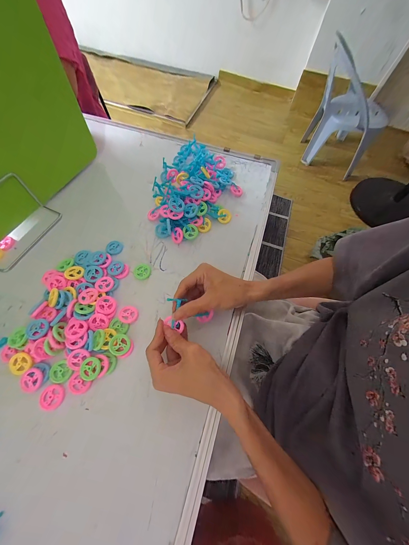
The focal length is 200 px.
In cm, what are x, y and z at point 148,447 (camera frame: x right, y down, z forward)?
(-7.2, 22.5, 26.1)

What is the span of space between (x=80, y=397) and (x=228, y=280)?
0.258 meters

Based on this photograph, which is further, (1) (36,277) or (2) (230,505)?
(2) (230,505)

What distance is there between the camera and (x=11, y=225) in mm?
402

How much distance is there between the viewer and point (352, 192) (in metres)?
1.177

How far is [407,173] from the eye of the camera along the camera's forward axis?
125.0cm

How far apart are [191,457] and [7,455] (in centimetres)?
22.2

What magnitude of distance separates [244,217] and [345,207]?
1.048 m

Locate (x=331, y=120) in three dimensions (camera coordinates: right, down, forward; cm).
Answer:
(70.0, -83.4, 111.2)

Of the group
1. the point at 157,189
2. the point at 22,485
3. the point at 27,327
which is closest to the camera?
the point at 22,485

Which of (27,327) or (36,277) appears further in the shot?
(36,277)

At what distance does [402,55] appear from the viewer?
1.104 metres

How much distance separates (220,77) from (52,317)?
201.5 cm

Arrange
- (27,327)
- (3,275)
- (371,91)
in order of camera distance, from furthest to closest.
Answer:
(371,91), (3,275), (27,327)

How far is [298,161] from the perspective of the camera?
130.0cm

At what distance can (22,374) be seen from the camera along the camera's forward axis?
281 mm

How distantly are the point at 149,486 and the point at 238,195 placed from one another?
506mm

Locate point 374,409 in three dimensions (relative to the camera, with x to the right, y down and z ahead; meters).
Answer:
(0.198, 0.159, 0.235)

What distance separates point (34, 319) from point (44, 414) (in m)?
0.130

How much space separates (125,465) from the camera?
252mm

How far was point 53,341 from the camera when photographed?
289 mm

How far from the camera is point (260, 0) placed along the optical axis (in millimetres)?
1175
